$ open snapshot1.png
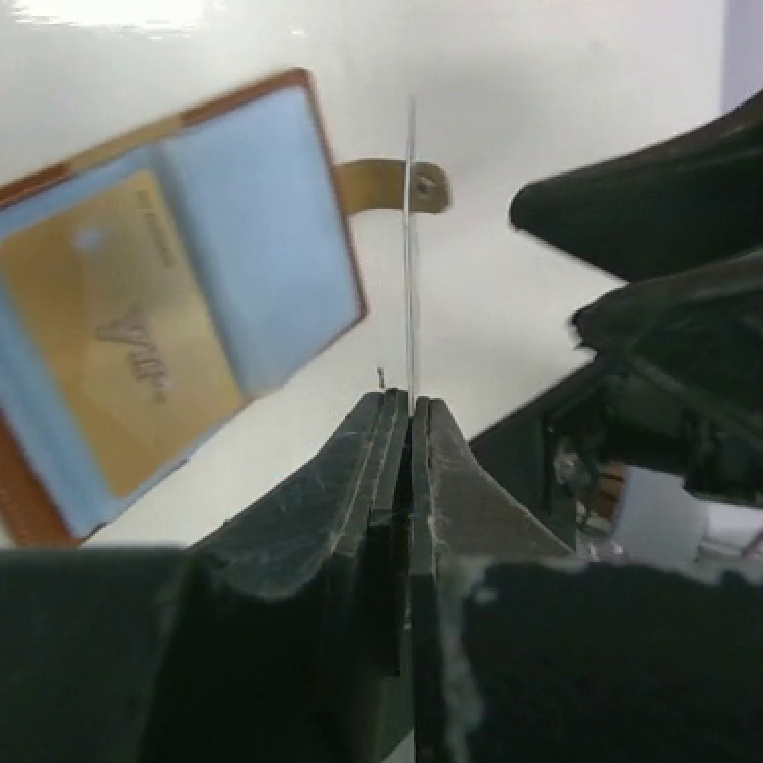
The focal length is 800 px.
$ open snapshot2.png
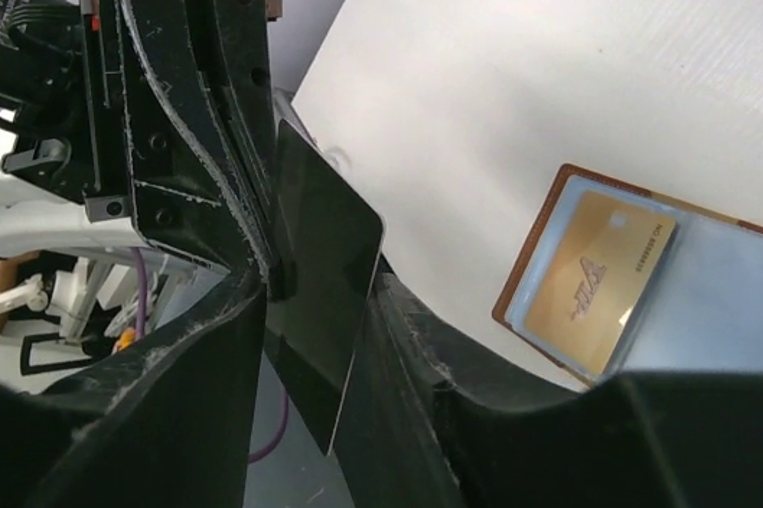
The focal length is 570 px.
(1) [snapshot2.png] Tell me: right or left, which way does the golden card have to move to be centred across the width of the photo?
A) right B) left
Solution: B
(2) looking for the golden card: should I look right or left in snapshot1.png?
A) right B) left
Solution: B
